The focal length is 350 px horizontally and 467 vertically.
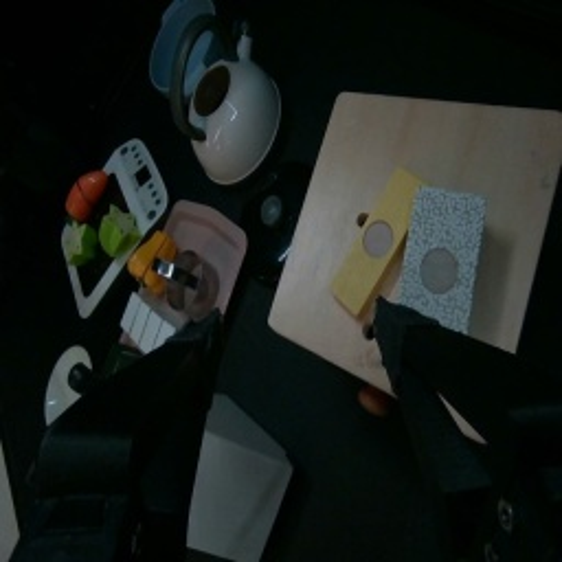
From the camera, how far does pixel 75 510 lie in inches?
2.73

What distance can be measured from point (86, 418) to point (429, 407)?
102mm

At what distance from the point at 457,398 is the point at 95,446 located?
86mm

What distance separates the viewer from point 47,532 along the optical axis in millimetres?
67

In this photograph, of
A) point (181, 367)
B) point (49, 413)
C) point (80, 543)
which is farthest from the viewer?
point (49, 413)

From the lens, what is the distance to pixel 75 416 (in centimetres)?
7.7

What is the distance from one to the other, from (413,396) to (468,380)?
36 mm

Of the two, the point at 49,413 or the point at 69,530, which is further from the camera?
the point at 49,413

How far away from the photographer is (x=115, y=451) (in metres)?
0.07

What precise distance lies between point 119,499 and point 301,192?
12.72 inches

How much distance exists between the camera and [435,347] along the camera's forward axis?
100mm

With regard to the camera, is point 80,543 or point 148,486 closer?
point 80,543

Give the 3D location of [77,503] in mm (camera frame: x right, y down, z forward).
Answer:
(-42, 35, 70)

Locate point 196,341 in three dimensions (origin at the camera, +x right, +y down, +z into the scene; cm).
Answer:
(-2.9, 1.5, 11.5)

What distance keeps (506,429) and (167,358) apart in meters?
0.09

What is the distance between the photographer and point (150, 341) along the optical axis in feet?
1.21

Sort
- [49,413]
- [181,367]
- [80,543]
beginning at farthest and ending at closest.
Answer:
[49,413] → [181,367] → [80,543]

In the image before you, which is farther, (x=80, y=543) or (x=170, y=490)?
(x=170, y=490)

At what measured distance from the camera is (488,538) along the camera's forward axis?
0.08 metres

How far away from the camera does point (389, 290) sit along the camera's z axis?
20.4 cm

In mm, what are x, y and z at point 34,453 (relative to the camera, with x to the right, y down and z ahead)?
(-351, 184, 482)

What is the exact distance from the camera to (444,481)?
4.01 inches

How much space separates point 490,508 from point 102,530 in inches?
3.34
